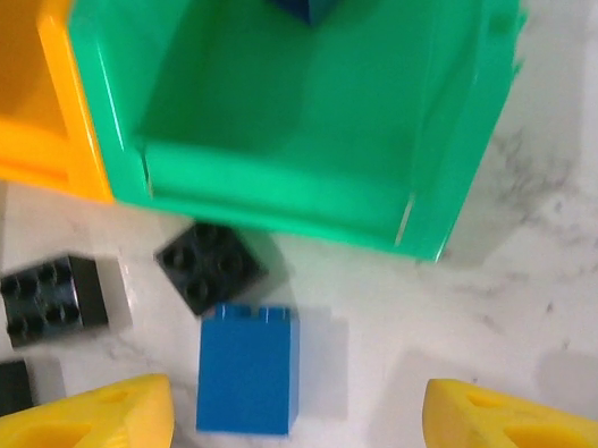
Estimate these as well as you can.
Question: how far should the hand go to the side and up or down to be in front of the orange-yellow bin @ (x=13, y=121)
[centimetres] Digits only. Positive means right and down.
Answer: [-10.5, -4.0]

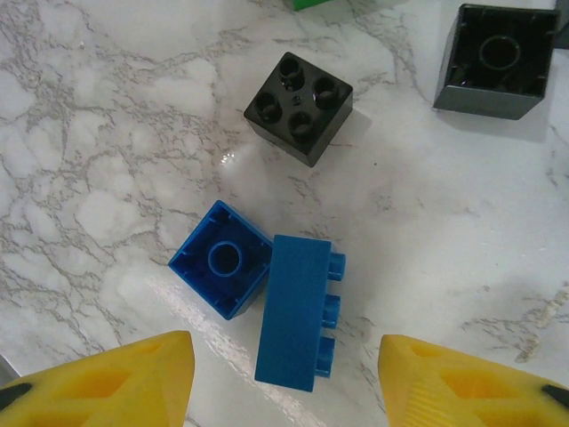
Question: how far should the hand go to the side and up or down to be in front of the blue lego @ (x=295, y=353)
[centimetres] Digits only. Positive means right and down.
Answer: [0.3, 1.3]

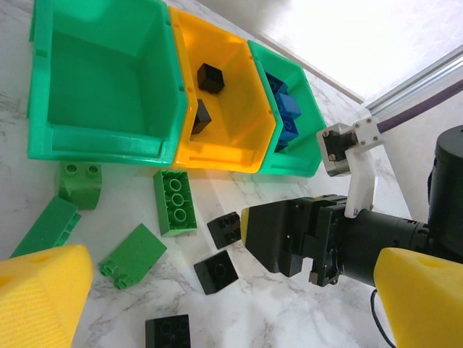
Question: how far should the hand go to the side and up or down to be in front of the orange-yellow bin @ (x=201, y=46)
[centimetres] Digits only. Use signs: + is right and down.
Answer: [-4.5, -3.4]

